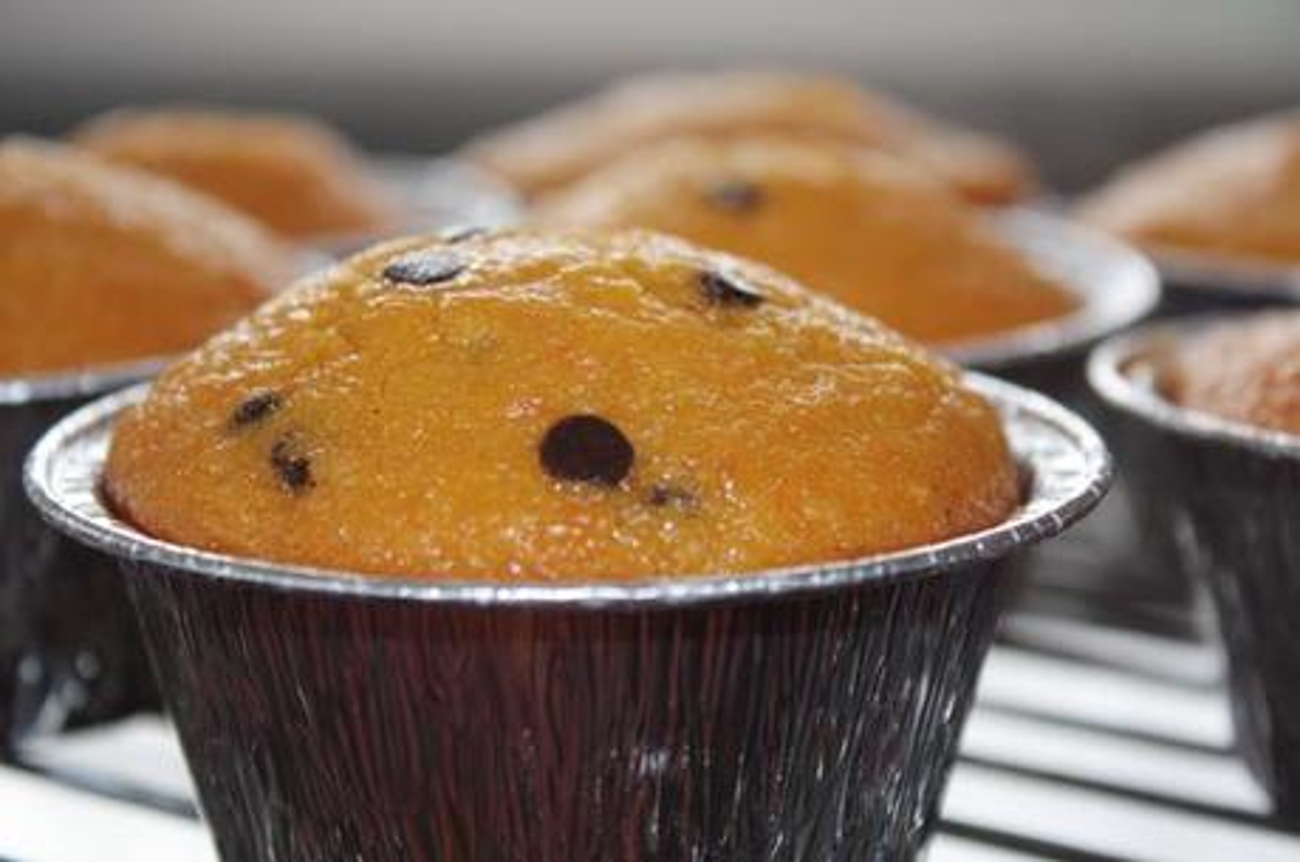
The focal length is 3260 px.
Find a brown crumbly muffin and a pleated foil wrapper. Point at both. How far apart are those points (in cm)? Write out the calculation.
Brown crumbly muffin: pixel (558, 419), depth ≈ 24.7 cm
Pleated foil wrapper: pixel (572, 685), depth ≈ 23.5 cm
Gap in the image plane ≈ 1.9 cm
Depth gap = 24.7 − 23.5 = 1.2 cm
Total distance = √(gap in the image plane² + depth gap²) = √(1.9² + 1.2²) = 2.2 cm
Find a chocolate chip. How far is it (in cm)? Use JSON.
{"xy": [586, 450], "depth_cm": 24.5}
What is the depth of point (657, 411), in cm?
24.8
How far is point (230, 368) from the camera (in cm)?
26.2
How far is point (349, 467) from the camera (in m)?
0.25
